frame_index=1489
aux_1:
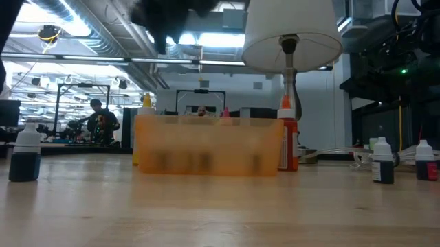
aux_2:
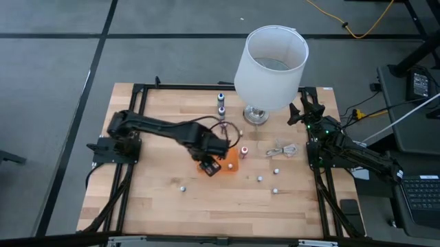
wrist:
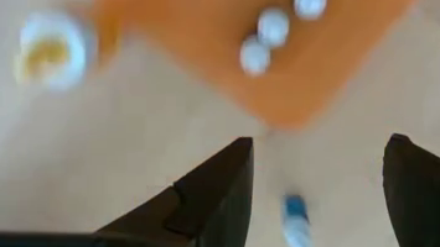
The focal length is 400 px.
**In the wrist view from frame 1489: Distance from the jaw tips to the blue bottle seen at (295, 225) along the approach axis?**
13.1 centimeters

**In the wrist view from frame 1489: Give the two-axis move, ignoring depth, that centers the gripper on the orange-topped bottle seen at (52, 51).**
left: 9.6 centimeters / up: 1.4 centimeters

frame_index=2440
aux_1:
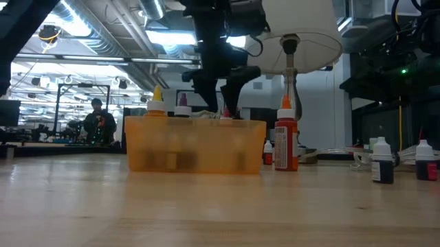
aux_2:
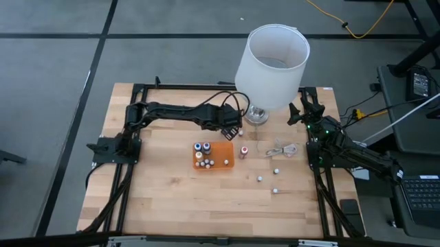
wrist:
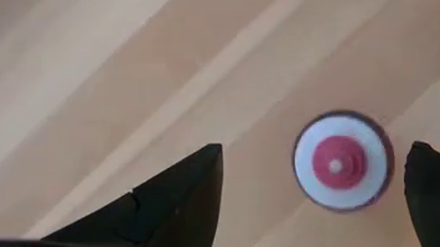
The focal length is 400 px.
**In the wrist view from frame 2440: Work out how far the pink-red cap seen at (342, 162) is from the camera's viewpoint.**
21.6 centimeters

